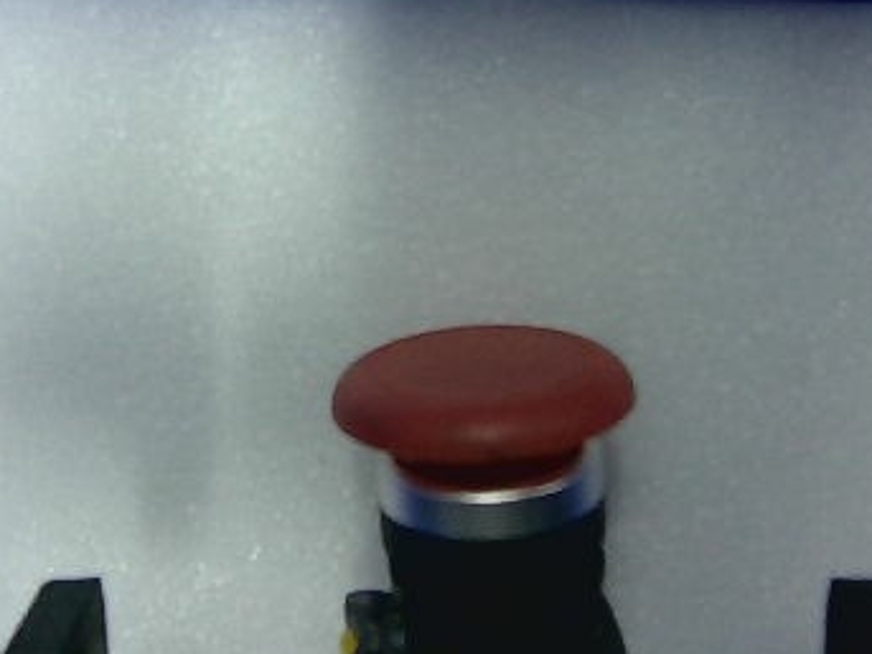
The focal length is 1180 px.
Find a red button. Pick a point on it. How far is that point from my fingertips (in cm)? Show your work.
Where the fingertips would meet: at (476, 603), depth: about 16.0 cm
Red button: at (489, 405), depth: about 14.2 cm
Ahead = object depth - fingertip depth = 14.2 - 16.0 = -1.8 cm
Right of the fingertips: about 0.0 cm
Down from the fingertips: about -3.0 cm
Total distance = sqrt(ahead^2 + right^2 + down^2) = sqrt((-1.8)^2 + 0.0^2 + (-3.0)^2) = 3.5 cm
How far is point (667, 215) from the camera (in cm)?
16.9
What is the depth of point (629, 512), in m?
0.17
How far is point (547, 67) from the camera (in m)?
0.17
